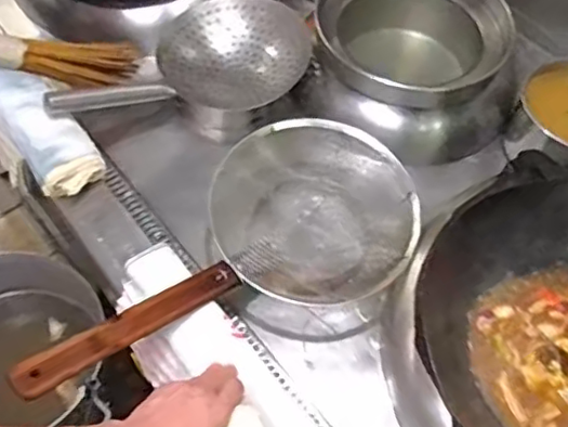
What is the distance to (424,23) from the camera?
114.0cm

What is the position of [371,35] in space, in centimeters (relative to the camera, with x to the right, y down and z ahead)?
(15.4, -31.2, 116.7)

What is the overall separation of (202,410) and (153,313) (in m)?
0.147

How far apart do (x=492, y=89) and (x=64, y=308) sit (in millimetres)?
817

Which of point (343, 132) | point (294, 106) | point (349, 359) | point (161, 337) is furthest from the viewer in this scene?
point (294, 106)

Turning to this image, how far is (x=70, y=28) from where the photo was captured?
1179mm

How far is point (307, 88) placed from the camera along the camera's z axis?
1.103m

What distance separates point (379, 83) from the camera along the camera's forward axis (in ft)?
3.496

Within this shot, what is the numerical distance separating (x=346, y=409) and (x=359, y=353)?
0.080 metres

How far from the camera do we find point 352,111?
109.9cm

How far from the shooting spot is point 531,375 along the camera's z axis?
0.794 m

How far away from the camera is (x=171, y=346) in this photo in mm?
805

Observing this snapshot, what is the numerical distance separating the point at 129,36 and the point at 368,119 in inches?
17.51

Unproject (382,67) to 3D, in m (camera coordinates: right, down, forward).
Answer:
(0.174, -0.258, 1.180)

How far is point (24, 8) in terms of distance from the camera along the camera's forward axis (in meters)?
1.212

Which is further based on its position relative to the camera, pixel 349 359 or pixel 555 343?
pixel 349 359

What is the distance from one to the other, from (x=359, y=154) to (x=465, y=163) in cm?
19.4

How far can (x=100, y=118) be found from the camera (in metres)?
1.092

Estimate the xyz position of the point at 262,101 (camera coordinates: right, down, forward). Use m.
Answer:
(-0.035, -0.180, 1.065)

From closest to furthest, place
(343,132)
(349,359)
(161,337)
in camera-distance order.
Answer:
(161,337), (349,359), (343,132)

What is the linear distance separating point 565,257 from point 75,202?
0.668 metres

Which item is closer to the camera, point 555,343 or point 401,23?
point 555,343

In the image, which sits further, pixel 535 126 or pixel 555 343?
pixel 535 126
